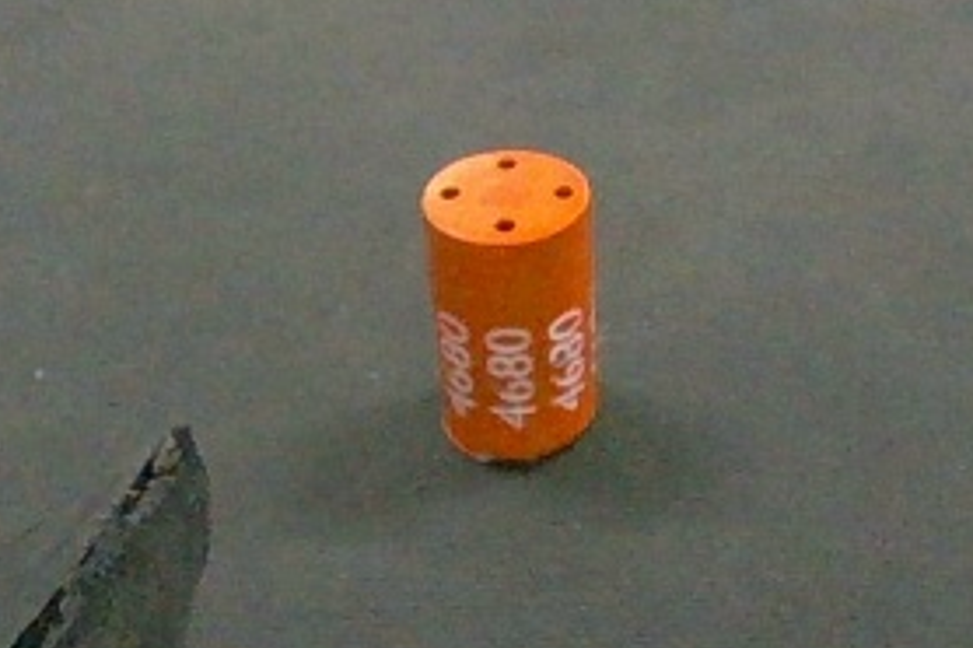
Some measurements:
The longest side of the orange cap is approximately 8.7 cm.
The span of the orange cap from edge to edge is 4.4 cm.
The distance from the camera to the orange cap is 36.7 cm.
